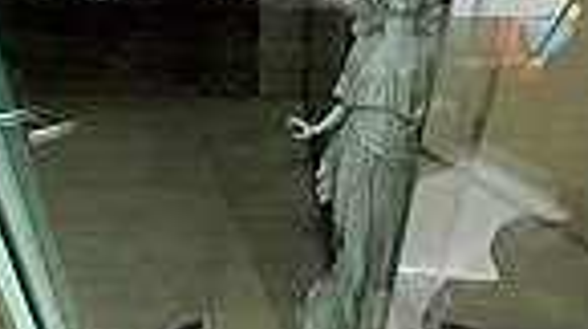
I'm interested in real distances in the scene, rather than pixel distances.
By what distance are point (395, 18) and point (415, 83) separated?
0.166 m

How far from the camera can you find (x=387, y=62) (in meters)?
0.933

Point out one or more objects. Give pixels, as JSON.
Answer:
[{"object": "handle", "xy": [50, 132]}]

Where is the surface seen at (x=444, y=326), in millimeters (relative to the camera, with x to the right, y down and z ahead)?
(42, 46, 106)

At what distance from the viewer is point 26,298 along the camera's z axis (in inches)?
39.46

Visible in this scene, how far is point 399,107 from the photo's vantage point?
0.946 metres

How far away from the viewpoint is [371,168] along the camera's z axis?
1.038 meters

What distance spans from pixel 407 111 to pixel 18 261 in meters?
1.060

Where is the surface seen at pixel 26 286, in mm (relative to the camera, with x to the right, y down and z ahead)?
(-743, 339, 981)

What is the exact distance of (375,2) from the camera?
923 millimetres

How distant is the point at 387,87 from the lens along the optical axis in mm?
945

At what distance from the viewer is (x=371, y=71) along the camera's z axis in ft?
3.127

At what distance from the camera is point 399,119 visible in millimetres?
961
